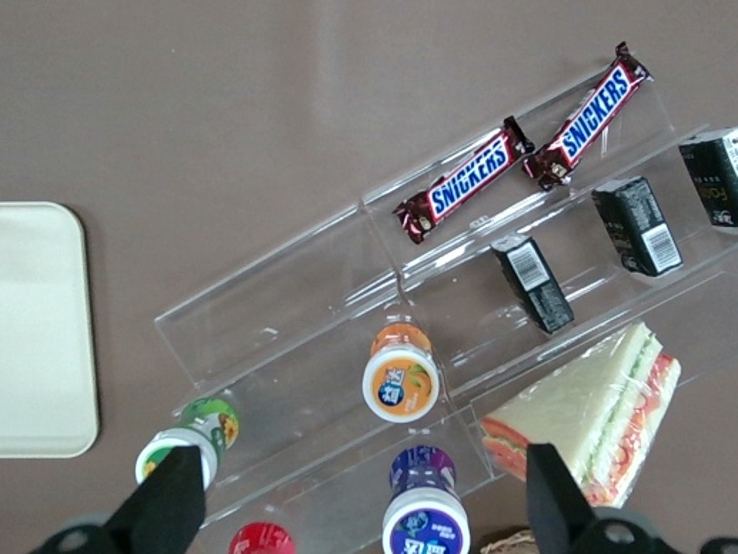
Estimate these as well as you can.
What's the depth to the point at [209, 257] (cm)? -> 56.7 cm
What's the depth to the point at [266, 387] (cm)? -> 58.0 cm
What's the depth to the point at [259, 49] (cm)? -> 53.2 cm
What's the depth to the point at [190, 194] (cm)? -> 55.9 cm
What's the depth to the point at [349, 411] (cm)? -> 57.9 cm
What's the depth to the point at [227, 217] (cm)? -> 56.0 cm
